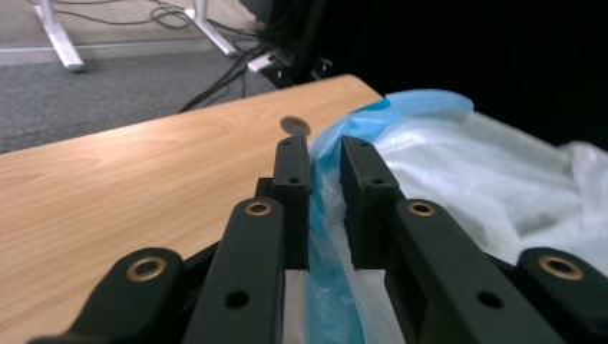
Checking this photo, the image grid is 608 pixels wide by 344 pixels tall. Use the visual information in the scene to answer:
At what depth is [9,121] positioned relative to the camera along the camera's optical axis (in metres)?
1.03

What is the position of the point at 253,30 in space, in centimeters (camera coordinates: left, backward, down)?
(33.2, -202.7, -92.4)

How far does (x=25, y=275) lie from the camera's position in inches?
9.44

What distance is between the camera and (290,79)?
5.639ft

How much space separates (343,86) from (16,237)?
0.53m

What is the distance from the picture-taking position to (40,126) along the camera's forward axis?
1056mm

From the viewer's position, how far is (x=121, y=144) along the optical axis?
0.35 metres

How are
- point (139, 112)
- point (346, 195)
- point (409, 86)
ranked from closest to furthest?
point (346, 195)
point (139, 112)
point (409, 86)

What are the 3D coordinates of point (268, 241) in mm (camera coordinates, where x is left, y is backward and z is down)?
(7, -65, 14)

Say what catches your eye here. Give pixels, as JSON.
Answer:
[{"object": "blue hem", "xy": [323, 237]}]

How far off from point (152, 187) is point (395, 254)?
309mm

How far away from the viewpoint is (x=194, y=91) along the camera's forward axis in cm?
146.0

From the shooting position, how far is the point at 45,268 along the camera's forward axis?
24.7cm

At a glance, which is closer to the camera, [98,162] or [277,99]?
[98,162]

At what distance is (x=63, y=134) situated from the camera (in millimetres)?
1067

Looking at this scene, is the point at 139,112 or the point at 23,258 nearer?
the point at 23,258

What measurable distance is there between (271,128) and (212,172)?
5.01 inches

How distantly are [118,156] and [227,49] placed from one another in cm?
157.3
